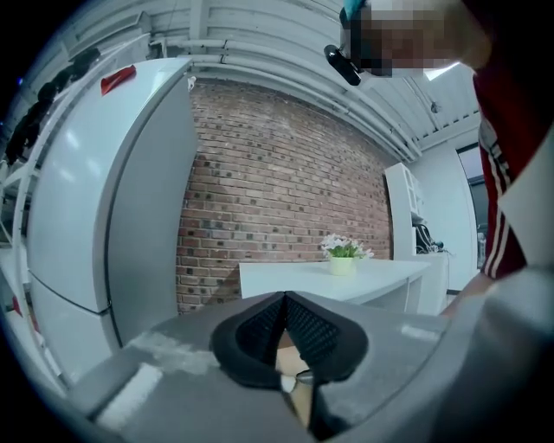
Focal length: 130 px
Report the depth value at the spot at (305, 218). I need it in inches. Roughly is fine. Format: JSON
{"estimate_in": 37}

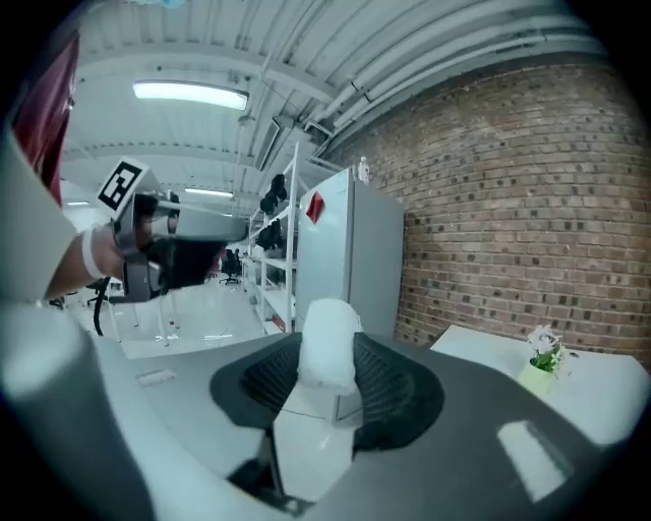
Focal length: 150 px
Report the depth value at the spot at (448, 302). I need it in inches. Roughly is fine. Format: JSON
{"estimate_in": 29}

